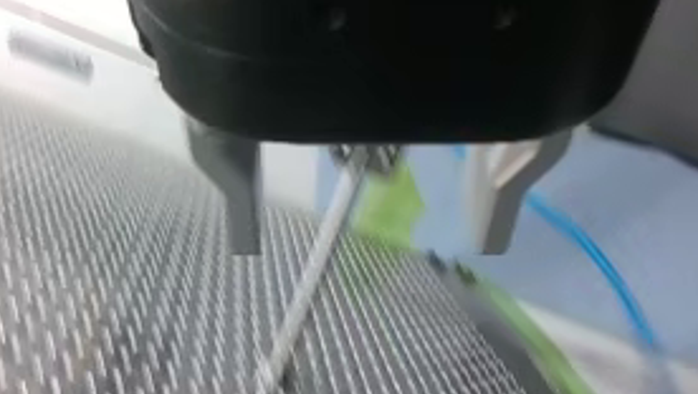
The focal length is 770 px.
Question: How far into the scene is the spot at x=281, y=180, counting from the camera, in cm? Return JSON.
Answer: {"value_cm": 116.3}

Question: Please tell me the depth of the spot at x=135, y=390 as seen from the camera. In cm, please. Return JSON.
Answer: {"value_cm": 29.5}

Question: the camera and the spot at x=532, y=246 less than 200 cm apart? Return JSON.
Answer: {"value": true}

